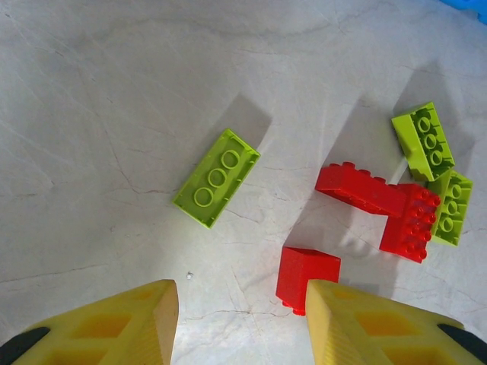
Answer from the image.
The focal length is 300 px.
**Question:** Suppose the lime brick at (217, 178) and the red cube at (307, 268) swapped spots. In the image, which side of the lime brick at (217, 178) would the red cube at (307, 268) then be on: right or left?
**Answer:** left

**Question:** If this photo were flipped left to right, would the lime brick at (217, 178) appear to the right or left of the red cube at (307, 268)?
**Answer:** right

